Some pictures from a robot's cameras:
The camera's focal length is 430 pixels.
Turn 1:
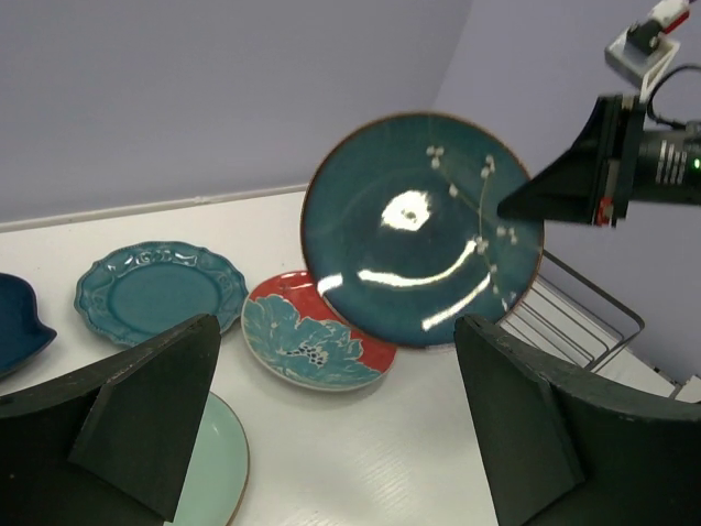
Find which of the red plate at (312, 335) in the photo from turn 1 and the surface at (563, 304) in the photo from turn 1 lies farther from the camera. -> The surface at (563, 304) in the photo from turn 1.
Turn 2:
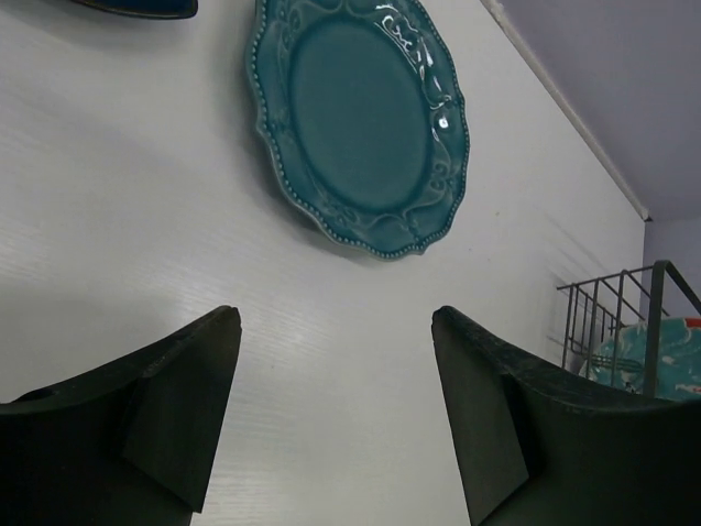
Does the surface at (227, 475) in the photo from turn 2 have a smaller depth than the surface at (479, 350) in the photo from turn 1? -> No.
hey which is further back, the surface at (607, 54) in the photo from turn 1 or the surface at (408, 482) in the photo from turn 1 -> The surface at (408, 482) in the photo from turn 1.
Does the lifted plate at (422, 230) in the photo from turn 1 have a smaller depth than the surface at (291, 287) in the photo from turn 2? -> No.
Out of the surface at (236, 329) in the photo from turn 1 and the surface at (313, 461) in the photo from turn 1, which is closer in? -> The surface at (313, 461) in the photo from turn 1.
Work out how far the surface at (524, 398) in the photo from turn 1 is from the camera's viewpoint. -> Approximately 8.9 cm.
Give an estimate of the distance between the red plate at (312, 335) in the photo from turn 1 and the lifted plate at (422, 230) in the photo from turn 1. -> Approximately 24.7 cm.
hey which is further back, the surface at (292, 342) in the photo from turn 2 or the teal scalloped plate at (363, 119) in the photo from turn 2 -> The teal scalloped plate at (363, 119) in the photo from turn 2.
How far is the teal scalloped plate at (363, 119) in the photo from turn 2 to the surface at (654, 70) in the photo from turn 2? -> Approximately 41.2 cm.
